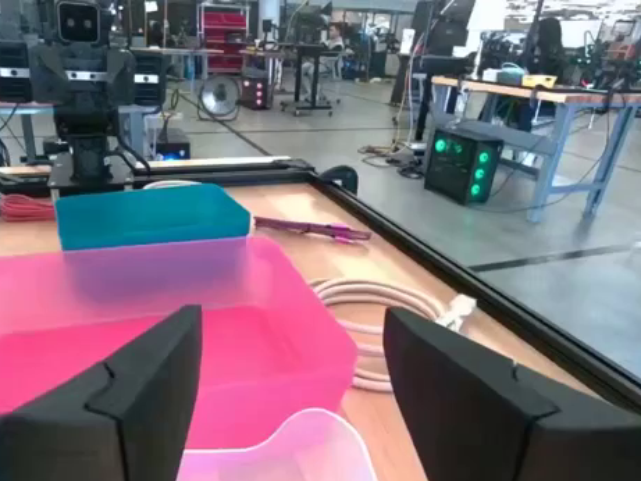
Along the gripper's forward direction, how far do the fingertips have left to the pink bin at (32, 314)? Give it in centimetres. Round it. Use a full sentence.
Counting only the direction the gripper points, the pink bin at (32, 314) is ahead of the jaw tips by 24 centimetres.
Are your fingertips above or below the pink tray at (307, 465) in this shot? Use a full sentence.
The fingertips appear above the pink tray at (307, 465) in the shot.
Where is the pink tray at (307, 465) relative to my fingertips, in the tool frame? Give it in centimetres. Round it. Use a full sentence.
Move 2 centimetres to the right, 16 centimetres down and 11 centimetres forward.
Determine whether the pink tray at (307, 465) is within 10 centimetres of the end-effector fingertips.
no
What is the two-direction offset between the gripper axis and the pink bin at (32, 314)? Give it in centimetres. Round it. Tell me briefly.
Move 20 centimetres to the left and 13 centimetres down.
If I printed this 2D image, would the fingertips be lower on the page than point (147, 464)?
No.
